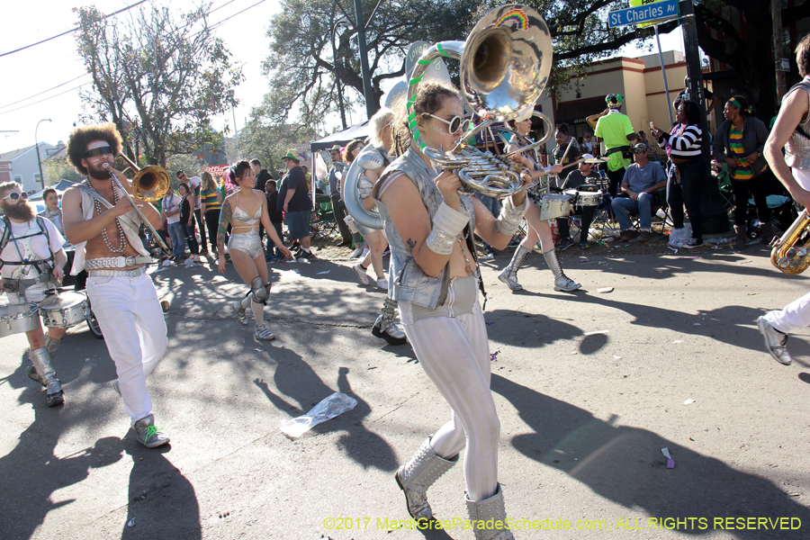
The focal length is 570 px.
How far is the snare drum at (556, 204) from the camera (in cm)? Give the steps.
Edge pixels: (540, 206), (572, 206)
Real size ≈ 23.1 cm
Apparent size = 572 − 540 = 32 px
Depth = focal length × real size ÷ apparent size = 570 × 23.1 ÷ 32 = 411.5 cm
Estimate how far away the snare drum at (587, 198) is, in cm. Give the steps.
Edge pixels: (576, 199), (602, 197)
Real size ≈ 34.9 cm
Apparent size = √((602 − 576)² + (199 − 197)²) = 26 px
Depth = focal length × real size ÷ apparent size = 570 × 34.9 ÷ 26 = 765.1 cm
